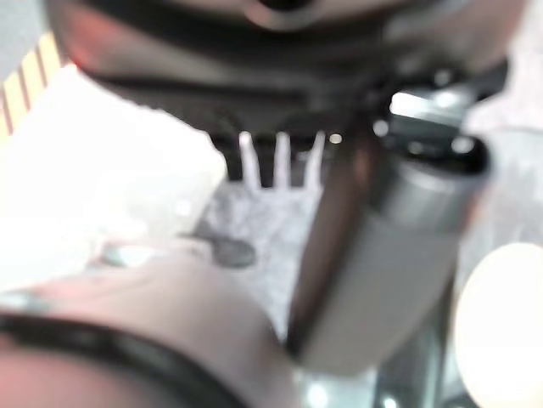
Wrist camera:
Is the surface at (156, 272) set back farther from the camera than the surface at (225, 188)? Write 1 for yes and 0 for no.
0
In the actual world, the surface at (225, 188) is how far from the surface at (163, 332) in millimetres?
about 483 mm
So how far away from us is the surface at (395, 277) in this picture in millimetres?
about 64 mm
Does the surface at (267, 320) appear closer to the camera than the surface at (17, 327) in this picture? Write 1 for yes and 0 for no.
0
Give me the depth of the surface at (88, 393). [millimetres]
about 70 mm
